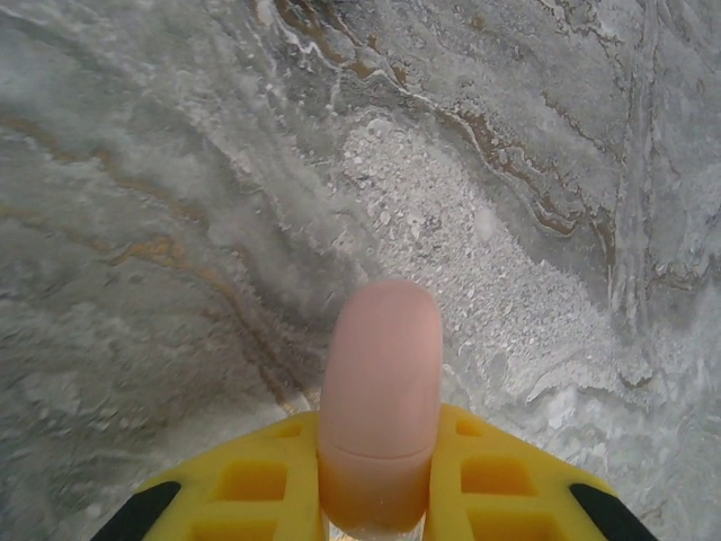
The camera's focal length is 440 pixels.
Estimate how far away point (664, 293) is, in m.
0.260
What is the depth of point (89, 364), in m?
0.090
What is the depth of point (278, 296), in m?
0.115
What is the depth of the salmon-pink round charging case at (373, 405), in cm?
7.4
